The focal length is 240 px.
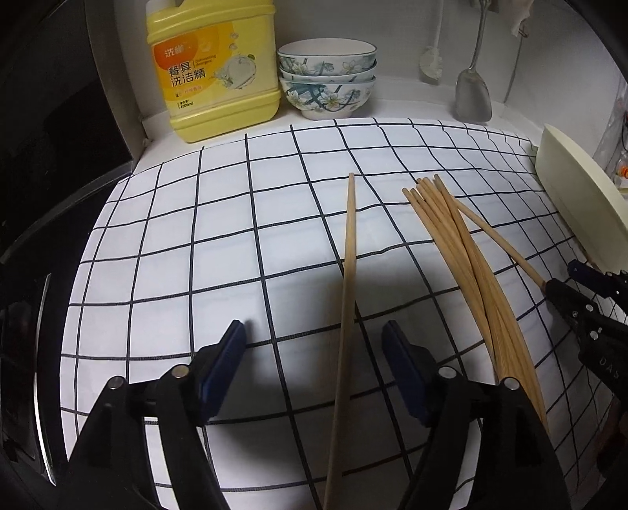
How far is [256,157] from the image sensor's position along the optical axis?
0.665 ft

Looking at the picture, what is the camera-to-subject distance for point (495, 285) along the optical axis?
0.13 meters

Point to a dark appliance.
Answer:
(47, 157)

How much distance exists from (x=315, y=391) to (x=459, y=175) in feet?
0.77

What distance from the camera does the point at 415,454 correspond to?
0.08 meters

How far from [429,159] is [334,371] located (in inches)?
8.76

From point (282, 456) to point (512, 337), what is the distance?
6.02 inches

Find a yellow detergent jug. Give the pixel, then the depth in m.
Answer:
[216,67], 0.175 m

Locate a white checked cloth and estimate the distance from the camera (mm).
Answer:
(236, 243), 156 mm

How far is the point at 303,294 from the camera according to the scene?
13.7 centimetres

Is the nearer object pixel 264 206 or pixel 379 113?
pixel 264 206

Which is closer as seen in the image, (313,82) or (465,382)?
(465,382)

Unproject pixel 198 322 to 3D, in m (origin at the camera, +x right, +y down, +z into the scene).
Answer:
(-0.067, 0.035, 0.126)

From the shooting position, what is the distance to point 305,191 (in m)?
0.18

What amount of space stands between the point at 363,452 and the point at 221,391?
0.07 metres

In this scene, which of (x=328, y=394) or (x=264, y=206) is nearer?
(x=328, y=394)

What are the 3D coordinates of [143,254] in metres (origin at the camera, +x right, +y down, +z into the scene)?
(-0.129, -0.006, 0.149)

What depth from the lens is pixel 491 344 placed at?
11.1cm

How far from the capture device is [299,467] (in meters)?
0.08

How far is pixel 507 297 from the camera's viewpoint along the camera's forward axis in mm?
131
